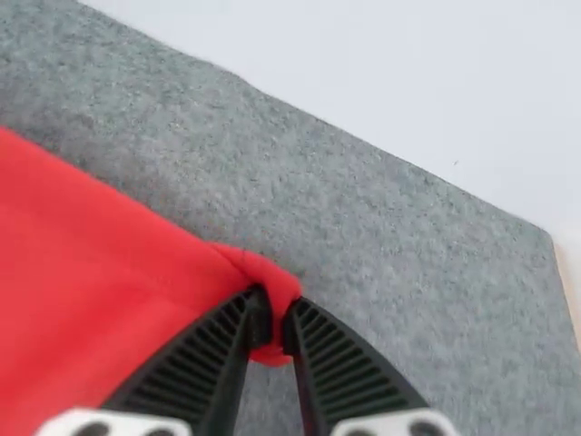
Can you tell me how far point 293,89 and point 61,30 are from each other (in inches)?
6.26

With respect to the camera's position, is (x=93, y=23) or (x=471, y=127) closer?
(x=93, y=23)

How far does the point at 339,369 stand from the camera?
0.092m

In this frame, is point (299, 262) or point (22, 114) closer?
point (22, 114)

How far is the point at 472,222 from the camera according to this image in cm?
37.1

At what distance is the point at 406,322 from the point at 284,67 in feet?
0.685

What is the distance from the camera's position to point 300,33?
0.953 ft

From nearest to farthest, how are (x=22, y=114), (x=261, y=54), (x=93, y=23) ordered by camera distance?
(x=22, y=114)
(x=93, y=23)
(x=261, y=54)

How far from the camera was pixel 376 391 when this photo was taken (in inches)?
3.32

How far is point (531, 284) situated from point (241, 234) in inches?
10.83

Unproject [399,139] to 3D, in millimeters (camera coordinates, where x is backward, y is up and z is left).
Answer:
(-356, 69, -88)

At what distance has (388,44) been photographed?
0.292 m

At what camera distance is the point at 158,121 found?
25.7 centimetres

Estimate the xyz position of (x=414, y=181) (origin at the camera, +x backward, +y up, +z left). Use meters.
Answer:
(-0.355, 0.032, -0.100)

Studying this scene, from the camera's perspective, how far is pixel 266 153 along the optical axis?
290mm

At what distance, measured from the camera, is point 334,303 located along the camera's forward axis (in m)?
0.268

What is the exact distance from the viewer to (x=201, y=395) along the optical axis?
84 mm

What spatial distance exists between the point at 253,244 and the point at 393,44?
0.569 feet

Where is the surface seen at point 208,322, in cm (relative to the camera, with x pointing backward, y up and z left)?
(-10.7, -2.7, 2.4)

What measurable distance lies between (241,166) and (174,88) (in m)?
0.067

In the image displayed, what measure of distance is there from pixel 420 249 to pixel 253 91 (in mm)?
179

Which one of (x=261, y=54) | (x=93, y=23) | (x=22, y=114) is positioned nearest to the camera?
(x=22, y=114)
